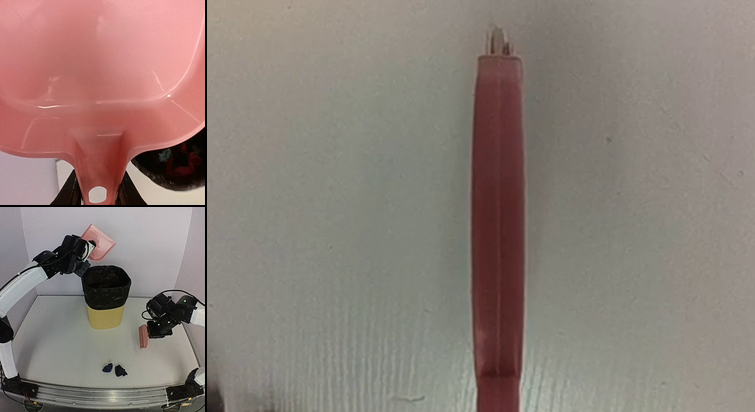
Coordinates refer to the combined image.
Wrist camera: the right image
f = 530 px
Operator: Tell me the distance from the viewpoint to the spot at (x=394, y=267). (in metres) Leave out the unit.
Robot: 0.260
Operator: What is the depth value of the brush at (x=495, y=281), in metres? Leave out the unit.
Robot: 0.099
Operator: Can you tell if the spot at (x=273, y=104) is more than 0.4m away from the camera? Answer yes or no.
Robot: No.
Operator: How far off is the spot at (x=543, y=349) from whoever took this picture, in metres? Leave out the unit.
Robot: 0.250
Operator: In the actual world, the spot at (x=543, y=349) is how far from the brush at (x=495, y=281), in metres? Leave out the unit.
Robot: 0.163
